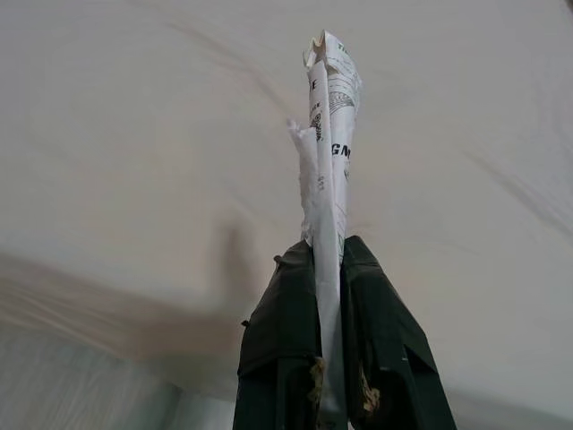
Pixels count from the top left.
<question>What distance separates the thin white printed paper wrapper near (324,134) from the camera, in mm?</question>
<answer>The thin white printed paper wrapper near (324,134) sits about 104 mm away.</answer>
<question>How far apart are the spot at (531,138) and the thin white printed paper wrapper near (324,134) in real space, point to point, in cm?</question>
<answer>I'd say 43.6 cm.</answer>
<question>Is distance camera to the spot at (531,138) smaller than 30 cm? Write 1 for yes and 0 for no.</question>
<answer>0</answer>
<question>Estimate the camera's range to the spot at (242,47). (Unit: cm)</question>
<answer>44.4 cm from the camera.</answer>
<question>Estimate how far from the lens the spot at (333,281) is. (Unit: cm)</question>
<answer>Maybe 7.7 cm.</answer>
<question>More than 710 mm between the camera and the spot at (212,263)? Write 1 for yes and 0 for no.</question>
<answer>0</answer>
